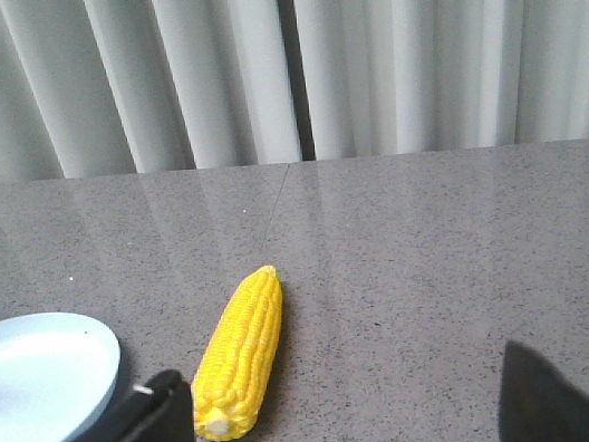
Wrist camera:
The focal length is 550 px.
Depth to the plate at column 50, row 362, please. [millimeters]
450
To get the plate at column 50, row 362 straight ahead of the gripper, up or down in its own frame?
down
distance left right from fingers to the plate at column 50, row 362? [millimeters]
239 left
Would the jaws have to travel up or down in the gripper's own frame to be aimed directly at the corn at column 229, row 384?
down
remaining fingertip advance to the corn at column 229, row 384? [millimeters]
201
